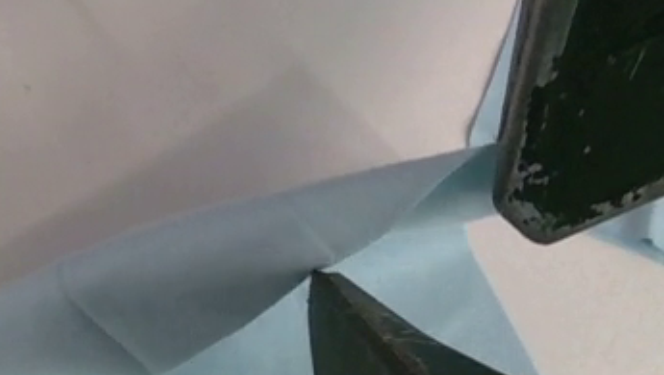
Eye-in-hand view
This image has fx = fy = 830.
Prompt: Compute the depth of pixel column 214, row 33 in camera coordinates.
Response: I'd estimate 0.208 m.

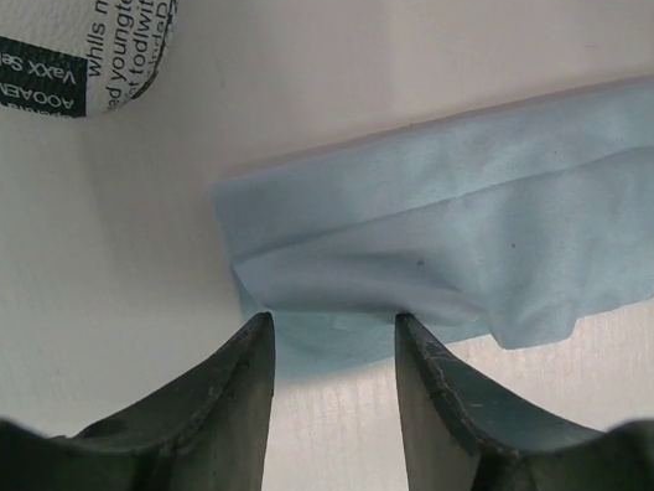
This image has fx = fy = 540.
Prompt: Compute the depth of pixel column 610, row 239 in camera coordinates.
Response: I'd estimate 0.162 m.

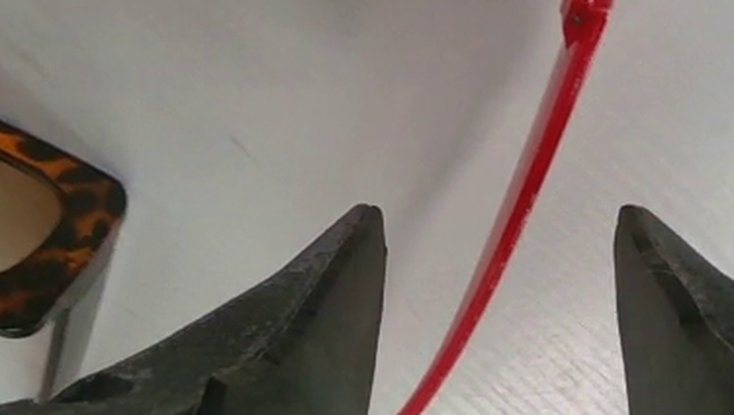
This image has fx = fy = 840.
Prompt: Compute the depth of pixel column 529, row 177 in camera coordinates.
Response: I'd estimate 0.181 m.

